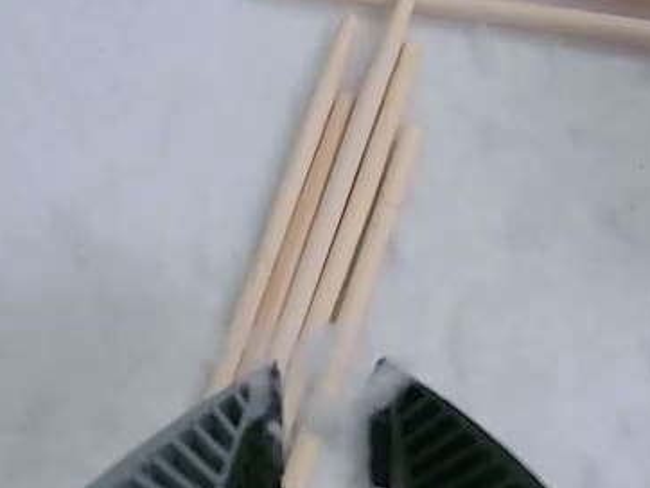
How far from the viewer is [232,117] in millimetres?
204

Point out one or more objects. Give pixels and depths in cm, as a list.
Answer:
- chopsticks (329, 198): 19.8 cm

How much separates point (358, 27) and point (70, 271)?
0.094 metres

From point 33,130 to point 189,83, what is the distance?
0.042 metres

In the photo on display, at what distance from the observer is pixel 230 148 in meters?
0.203

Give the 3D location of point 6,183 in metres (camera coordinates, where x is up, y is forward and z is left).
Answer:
(0.015, 0.207, 0.081)

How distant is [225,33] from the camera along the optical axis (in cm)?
20.6

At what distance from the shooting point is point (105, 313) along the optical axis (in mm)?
201

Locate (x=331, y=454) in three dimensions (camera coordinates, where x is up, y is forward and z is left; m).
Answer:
(-0.050, 0.192, -0.001)

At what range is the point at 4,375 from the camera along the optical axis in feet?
0.661

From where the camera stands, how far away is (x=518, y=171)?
19.6 centimetres

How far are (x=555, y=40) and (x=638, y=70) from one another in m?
0.021

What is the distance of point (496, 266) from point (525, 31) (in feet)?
0.192

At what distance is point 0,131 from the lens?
0.685ft

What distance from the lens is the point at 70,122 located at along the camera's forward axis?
0.207m
